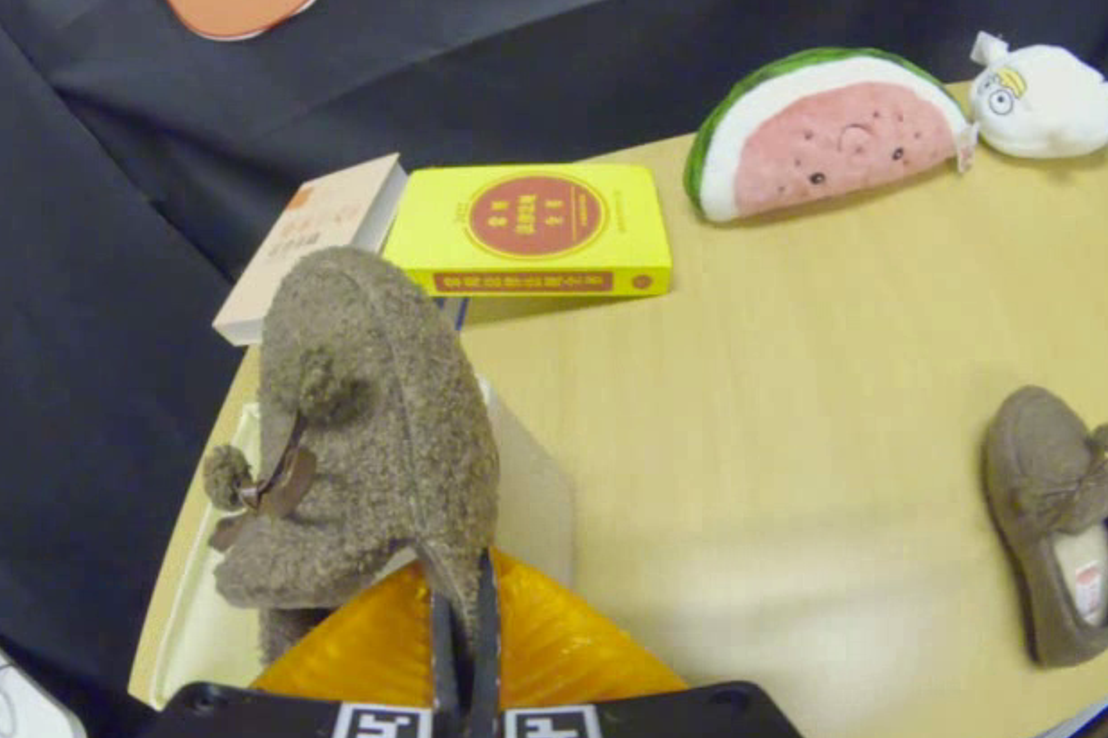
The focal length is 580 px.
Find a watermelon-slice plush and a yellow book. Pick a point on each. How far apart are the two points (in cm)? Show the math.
Watermelon-slice plush: at (835, 123), depth ≈ 43.3 cm
Yellow book: at (509, 230), depth ≈ 52.9 cm
Gap in the image plane ≈ 31.6 cm
Depth gap = 52.9 - 43.3 = 9.6 cm
Distance = sqrt(gap in the image plane^2 + depth gap^2) = sqrt(31.6^2 + 9.6^2) = 33.0 cm
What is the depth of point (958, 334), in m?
0.343
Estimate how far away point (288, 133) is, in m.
0.853
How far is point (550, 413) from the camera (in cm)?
45.6
